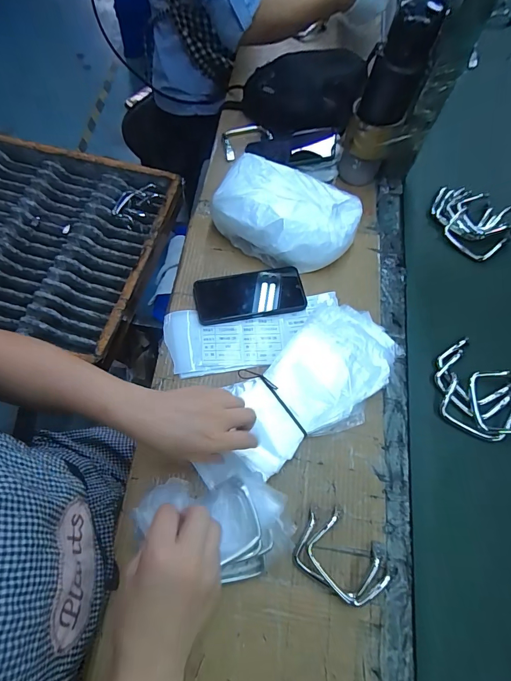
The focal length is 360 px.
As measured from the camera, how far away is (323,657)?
0.37m

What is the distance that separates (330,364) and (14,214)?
2.776 feet

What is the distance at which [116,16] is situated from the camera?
2168 millimetres

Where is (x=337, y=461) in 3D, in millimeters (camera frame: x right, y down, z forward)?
(104, 162, 472)

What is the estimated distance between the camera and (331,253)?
58.4 cm

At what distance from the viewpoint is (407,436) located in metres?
0.50

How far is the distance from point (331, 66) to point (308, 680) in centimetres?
91.9

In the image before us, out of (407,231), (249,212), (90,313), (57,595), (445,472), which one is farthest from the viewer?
(90,313)

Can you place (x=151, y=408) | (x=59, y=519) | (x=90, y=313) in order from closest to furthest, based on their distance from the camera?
(x=59, y=519) < (x=151, y=408) < (x=90, y=313)

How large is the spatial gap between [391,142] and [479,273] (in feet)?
0.82

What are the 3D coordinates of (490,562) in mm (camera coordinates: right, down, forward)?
(304, 293, 476)

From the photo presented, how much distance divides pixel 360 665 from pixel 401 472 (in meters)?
0.22

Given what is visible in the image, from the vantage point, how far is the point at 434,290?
24.62 inches

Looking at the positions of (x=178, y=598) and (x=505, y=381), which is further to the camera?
(x=505, y=381)

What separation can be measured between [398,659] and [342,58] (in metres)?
0.91

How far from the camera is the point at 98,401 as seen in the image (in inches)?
13.75

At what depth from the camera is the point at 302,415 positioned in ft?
1.52

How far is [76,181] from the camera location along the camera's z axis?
0.96m

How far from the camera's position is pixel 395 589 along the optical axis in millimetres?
405

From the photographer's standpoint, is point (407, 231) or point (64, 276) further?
point (64, 276)

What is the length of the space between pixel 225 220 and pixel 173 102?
58.7cm

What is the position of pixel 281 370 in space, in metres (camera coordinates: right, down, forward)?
(0.032, 0.044, 0.488)
